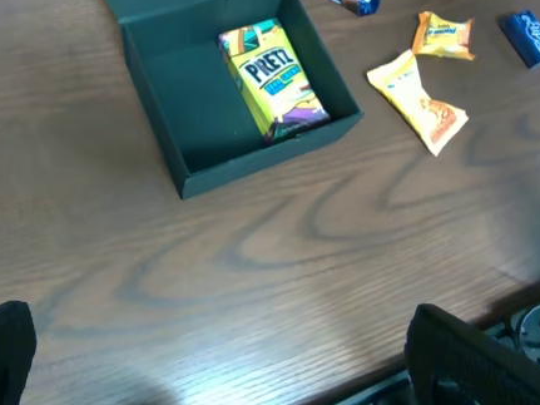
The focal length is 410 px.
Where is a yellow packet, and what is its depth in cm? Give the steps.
Pixel: (435, 118)
Edges: (389, 64), (451, 136)
Span in pixels = √((451 − 389)² + (136 − 64)²) = 95 px
Actual span ≈ 11.7 cm
Distance = focal length × actual span ÷ span in pixels = 410 × 11.7 ÷ 95 = 50.5 cm
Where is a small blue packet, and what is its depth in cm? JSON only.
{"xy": [528, 34], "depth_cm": 55.1}
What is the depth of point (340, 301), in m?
0.438
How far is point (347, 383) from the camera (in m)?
0.415
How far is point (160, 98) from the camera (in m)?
0.481
